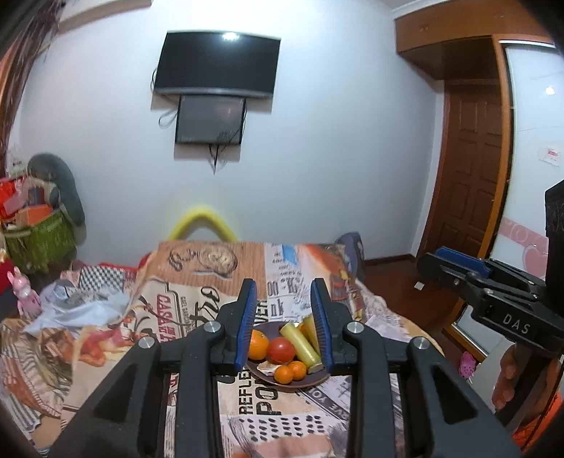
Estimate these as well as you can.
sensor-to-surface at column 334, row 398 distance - 0.3 m
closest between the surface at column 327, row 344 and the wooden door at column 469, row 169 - the surface at column 327, row 344
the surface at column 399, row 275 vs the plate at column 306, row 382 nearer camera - the plate at column 306, row 382
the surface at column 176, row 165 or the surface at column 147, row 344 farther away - the surface at column 176, row 165
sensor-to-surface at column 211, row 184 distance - 1.3 m
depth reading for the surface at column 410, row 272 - 2.0 m
